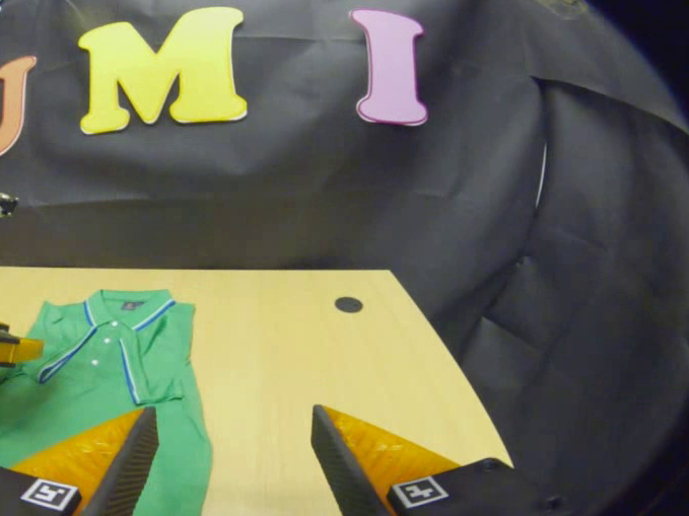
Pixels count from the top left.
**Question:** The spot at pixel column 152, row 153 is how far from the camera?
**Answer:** 53 centimeters.

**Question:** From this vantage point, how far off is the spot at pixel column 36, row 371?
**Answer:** 28 centimeters.

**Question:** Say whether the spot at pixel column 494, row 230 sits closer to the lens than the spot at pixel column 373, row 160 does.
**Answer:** No.

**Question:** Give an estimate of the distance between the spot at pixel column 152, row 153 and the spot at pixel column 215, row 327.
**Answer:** 41 centimeters.

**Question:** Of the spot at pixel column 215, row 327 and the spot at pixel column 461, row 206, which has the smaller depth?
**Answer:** The spot at pixel column 215, row 327.

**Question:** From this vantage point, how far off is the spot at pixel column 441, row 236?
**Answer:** 76 centimeters.

